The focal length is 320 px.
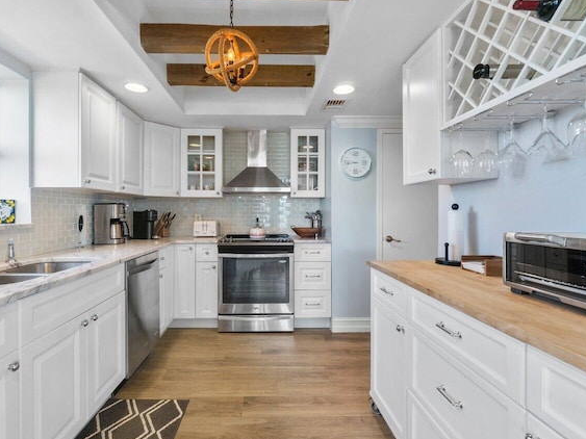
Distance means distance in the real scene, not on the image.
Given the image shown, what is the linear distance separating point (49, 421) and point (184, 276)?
1.97 meters

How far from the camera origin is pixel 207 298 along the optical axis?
330 cm

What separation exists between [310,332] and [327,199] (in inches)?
56.4

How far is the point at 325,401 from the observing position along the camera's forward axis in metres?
2.10

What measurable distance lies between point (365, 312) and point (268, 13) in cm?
282

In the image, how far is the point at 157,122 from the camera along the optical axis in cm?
339

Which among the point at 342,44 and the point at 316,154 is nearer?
the point at 342,44

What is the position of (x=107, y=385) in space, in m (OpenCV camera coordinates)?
(-1.14, 1.02, 1.90)

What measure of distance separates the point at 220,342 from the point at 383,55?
2.71 metres

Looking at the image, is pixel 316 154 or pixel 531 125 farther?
pixel 316 154

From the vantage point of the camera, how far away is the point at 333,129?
3338 millimetres

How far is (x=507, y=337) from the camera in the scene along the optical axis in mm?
892

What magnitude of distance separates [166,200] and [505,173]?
3.47 m

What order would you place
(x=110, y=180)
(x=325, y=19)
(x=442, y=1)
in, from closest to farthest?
(x=442, y=1)
(x=325, y=19)
(x=110, y=180)

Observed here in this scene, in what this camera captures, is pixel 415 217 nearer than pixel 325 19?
No

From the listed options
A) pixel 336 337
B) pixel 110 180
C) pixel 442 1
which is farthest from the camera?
pixel 336 337

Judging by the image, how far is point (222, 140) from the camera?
12.0 ft

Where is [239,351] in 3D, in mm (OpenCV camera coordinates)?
(-477, 1172, 2815)

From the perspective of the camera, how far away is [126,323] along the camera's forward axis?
7.09ft

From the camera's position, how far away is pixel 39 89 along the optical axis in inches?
82.9

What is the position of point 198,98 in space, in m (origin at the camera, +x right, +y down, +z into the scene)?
(-0.95, -1.22, 3.15)

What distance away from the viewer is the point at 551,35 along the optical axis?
1.30m

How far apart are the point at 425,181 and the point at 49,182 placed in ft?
8.07
